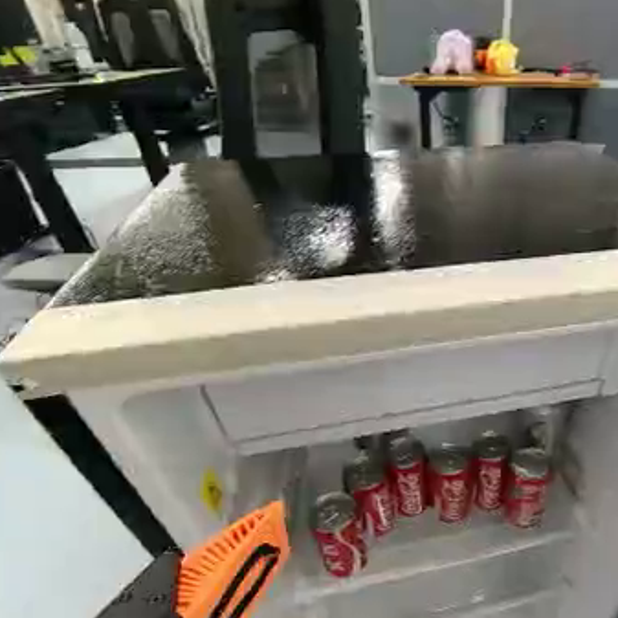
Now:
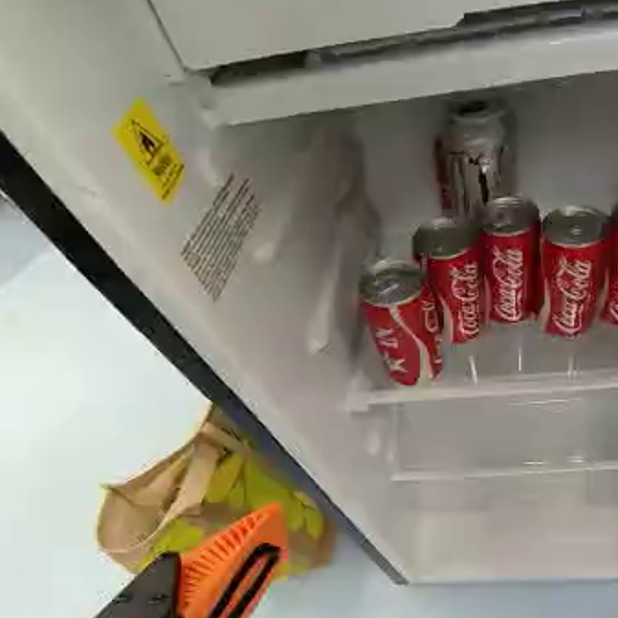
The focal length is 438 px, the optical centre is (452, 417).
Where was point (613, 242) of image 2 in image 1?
[474, 466]
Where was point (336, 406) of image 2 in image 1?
[288, 603]
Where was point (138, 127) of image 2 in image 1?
[208, 483]
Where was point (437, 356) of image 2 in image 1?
[364, 553]
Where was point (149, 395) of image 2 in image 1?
[34, 600]
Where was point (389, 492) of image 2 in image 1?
out of view
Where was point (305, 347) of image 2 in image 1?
hidden
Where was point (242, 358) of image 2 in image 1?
hidden
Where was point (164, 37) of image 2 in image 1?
[220, 429]
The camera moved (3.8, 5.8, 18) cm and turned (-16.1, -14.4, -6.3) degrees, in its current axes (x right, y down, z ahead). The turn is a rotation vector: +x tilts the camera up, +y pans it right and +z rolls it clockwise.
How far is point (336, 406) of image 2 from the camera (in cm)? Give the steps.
In image 1: (288, 603)
Lens distortion: small
Corrected for the turn = (288, 603) rotated by (16.1, 14.4, 6.3) degrees = (402, 452)
Parallax in x = 402 − 336 = 66 px
Pixels from centre = 402 − 452 = -50 px
Depth = (focal length × move right − pixels from centre × move ahead) ÷ parallax = (438 × 3.8 − (-50) × 18) ÷ 66 = (1664.4 − (-900)) ÷ 66 = 2564.4 ÷ 66 = 38.9 cm
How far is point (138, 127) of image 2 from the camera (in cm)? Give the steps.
In image 1: (208, 483)
Lens distortion: too large to triangulate
Depth by eye ≈ 18.3 cm
